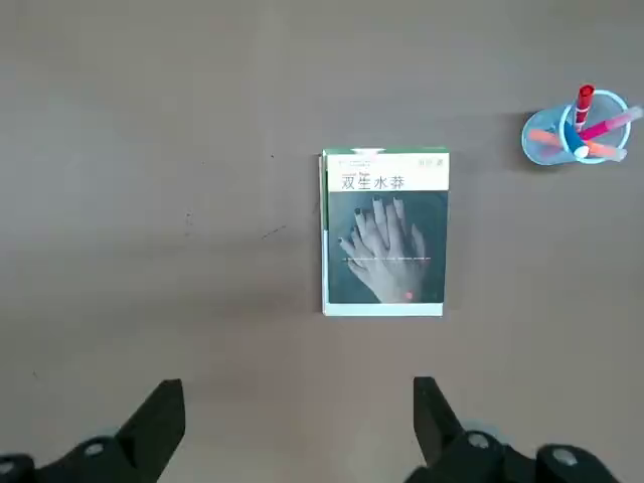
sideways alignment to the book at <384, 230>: 0.093 metres to the right
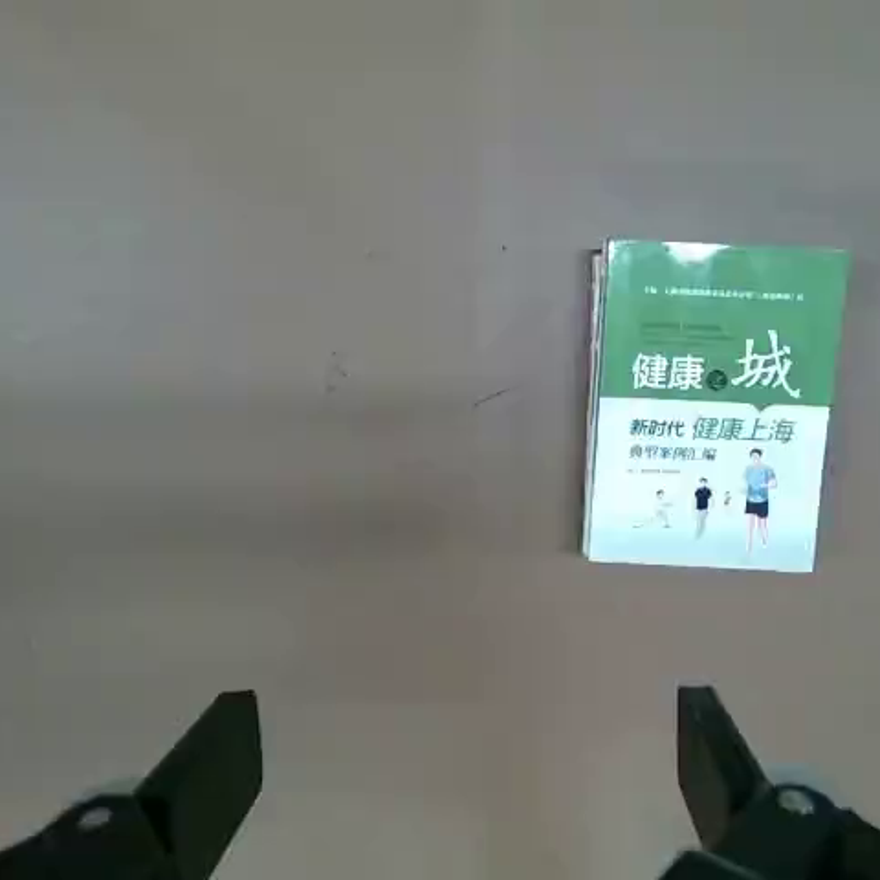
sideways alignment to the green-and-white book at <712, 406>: 0.153 metres to the right
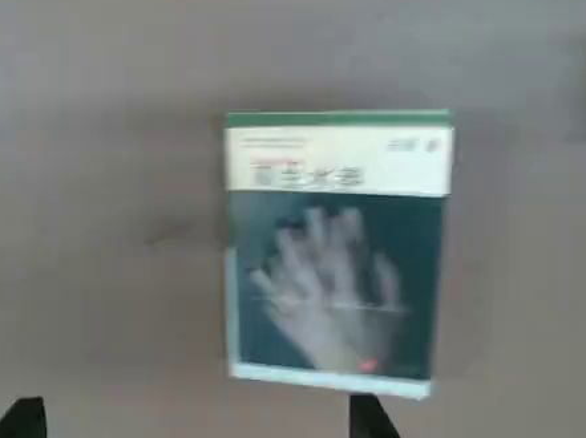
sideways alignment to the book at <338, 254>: 0.095 metres to the right
